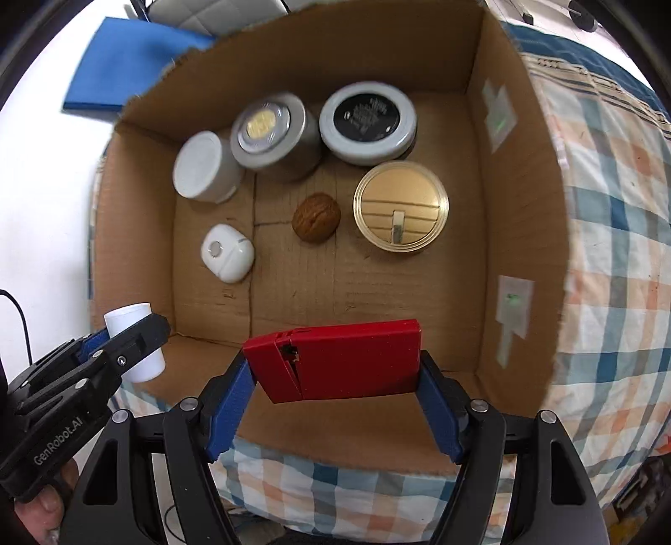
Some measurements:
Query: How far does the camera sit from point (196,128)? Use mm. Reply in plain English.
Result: 223 millimetres, roughly.
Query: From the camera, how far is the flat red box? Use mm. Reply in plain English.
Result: Close to 100 millimetres.
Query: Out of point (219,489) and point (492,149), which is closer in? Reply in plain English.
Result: That would be point (492,149).
